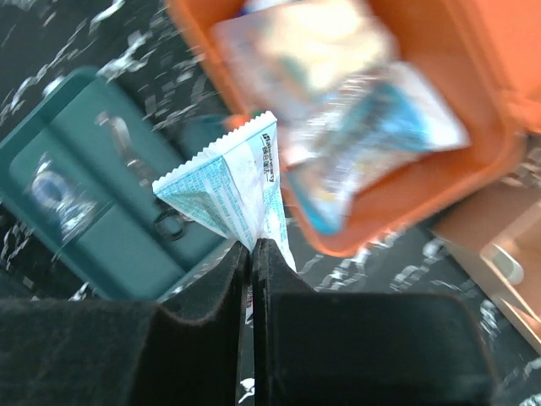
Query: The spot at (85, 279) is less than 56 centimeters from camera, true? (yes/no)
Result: Yes
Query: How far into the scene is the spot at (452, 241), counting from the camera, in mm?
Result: 323 millimeters
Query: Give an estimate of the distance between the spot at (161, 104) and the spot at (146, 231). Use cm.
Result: 13.2 centimeters
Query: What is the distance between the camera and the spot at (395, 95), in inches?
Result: 10.7 inches
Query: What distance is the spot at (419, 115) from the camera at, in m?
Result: 0.264 meters
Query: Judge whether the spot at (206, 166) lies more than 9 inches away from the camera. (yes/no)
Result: No
